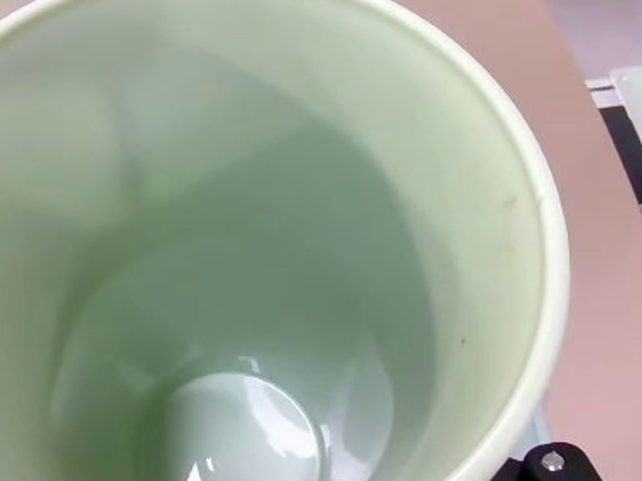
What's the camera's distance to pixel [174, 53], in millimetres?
109 mm

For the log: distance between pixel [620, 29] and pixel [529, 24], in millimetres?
1390 mm

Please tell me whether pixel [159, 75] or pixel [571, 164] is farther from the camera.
Pixel [571, 164]

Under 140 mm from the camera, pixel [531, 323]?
Yes

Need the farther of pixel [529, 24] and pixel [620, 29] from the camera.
Pixel [620, 29]

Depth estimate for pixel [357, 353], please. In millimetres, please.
156 mm

